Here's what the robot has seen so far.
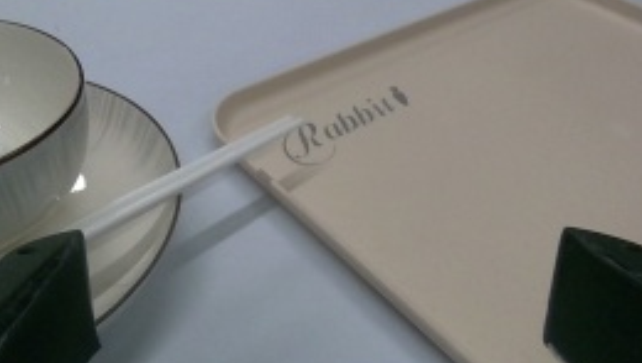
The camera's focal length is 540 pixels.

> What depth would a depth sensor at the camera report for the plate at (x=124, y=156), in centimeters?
About 25.1 centimeters
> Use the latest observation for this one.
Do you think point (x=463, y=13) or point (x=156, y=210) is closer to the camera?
Point (x=156, y=210)
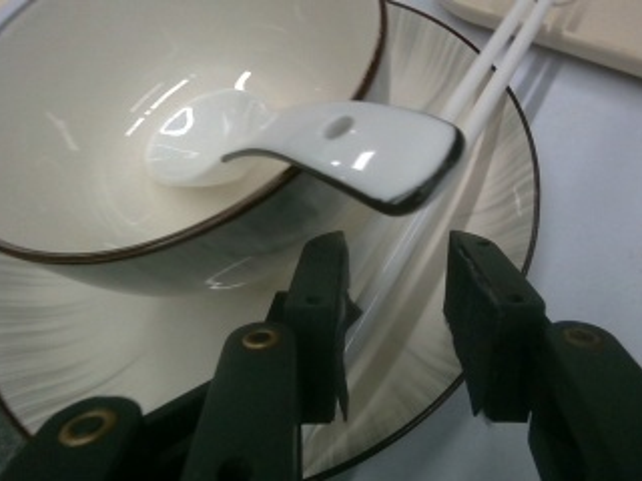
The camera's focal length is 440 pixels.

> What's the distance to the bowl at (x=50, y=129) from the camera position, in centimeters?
About 13.5 centimeters
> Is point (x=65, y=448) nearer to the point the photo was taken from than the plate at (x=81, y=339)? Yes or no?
Yes
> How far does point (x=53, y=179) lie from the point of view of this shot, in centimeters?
About 13.1 centimeters
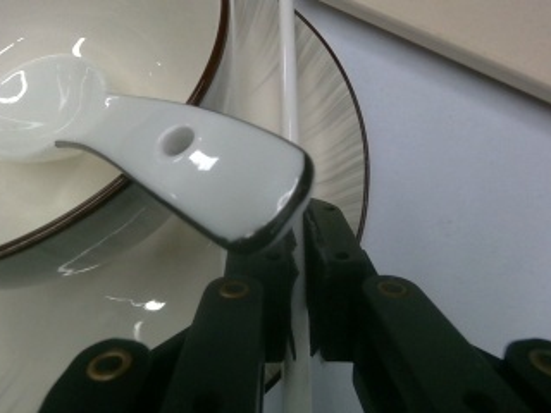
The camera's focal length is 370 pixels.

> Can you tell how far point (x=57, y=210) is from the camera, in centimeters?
About 12.2 centimeters
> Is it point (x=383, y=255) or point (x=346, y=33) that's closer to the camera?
Point (x=383, y=255)
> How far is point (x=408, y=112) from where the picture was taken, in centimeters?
About 16.1 centimeters
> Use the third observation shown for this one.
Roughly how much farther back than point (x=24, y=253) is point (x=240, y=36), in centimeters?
About 8.5 centimeters
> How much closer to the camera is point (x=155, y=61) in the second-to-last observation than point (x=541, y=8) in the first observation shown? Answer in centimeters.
31.8 centimeters
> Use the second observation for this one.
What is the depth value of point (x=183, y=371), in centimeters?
About 14.3 centimeters
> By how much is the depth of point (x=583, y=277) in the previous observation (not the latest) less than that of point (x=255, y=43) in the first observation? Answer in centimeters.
24.2 centimeters
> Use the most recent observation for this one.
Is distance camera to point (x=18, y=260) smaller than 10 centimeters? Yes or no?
Yes
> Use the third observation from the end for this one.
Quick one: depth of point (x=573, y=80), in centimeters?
About 38.7 centimeters
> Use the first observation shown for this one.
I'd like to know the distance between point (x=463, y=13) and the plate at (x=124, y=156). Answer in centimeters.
About 29.2 centimeters
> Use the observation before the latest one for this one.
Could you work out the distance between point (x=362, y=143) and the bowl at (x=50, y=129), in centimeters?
About 11.2 centimeters
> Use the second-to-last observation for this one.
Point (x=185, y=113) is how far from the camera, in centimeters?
About 15.5 centimeters
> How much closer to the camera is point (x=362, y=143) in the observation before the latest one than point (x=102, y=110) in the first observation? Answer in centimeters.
19.3 centimeters
